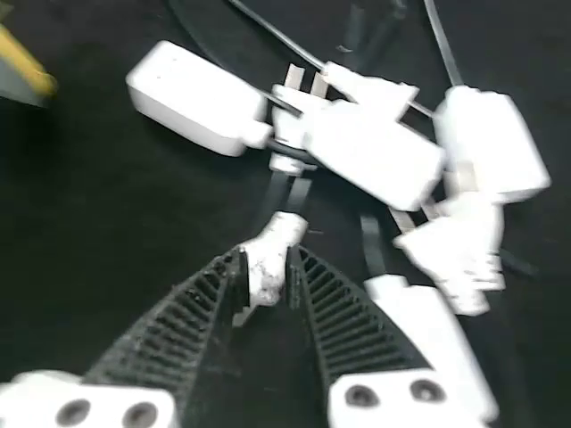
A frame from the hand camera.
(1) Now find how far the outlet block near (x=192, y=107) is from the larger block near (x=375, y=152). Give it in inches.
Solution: 3.1 in.
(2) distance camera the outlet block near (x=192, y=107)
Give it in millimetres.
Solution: 169 mm.
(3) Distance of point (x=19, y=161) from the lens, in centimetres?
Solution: 17.6 cm.
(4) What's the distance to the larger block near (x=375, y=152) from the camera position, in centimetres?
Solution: 16.6 cm.
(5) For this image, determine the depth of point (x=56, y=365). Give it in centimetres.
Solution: 15.4 cm.
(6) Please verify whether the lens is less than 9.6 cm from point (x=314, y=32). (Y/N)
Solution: N.
